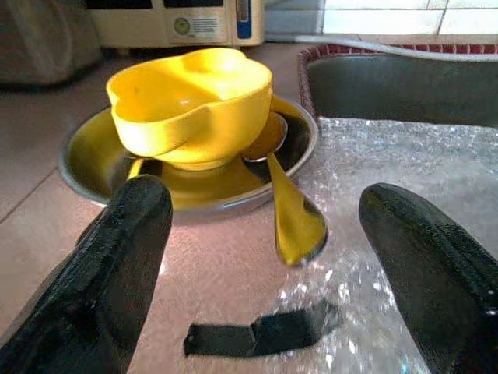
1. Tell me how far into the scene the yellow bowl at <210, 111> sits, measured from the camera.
7 inches
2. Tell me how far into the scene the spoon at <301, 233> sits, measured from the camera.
5 inches
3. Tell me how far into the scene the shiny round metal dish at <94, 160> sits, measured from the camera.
8 inches
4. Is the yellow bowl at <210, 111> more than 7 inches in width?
No
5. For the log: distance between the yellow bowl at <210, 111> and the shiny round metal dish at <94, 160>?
4 inches
